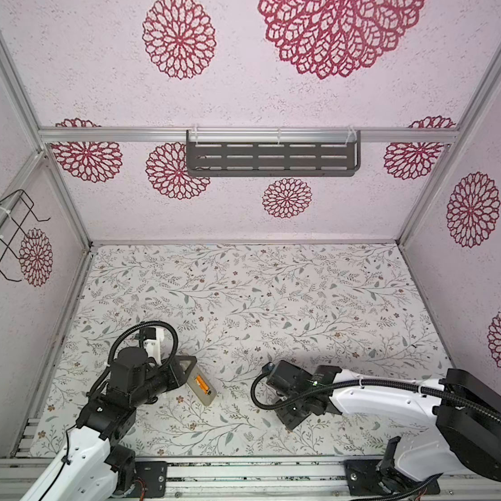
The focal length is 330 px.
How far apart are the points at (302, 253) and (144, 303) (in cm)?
57.7
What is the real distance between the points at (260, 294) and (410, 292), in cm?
49.5
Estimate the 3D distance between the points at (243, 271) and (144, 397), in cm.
59.1
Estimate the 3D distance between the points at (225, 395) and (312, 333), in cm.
31.9
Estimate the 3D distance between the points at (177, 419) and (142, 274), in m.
0.502
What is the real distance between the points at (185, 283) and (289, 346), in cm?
39.3
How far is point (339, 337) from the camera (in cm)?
98.9
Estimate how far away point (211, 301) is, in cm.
107.0
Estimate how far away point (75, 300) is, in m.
1.098
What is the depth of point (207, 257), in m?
1.193
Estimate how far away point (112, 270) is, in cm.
116.0
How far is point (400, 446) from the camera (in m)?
0.645
